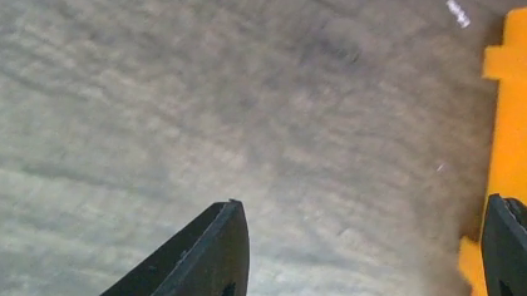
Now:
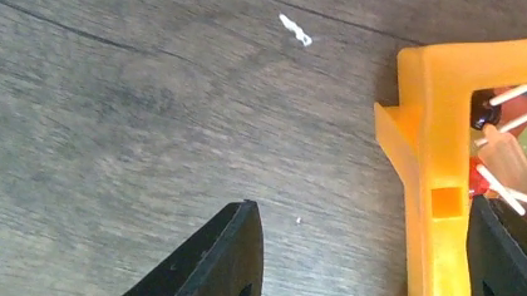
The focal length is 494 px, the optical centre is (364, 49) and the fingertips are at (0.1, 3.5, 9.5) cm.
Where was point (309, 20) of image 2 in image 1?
[468, 7]
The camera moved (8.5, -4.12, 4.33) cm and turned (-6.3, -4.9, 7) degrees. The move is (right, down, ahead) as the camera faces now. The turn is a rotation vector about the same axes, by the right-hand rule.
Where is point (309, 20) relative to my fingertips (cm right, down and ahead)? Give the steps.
Same point in image 1: (468, 7)
Lens distortion: small
Corrected for the turn = (468, 7) rotated by (6.3, 4.9, -7) degrees = (506, -65)
Disparity in x = 506 - 309 = 197 px
Pixels from centre = 506 - 364 = 142 px
Depth = (focal length * move right - pixels from centre * move ahead) / disparity = (494 * 8.5 - 142 * 4.33) / 197 = (4199 - 614.86) / 197 = 3584.14 / 197 = 18.2 cm
Right of the camera = (x - centre x) * depth / focal length = (309 - 364) * 18.2 / 494 = -2.0 cm
Down from the camera = (y - centre y) * depth / focal length = (20 - 49) * 18.2 / 494 = -1.1 cm
Offset = (right, down, depth) - fingertips = (-2.0, -1.1, 18.2) - (0.1, 3.5, 9.5) = (-2.1, -4.6, 8.7) cm
Would closing now pinch that exact spot? no
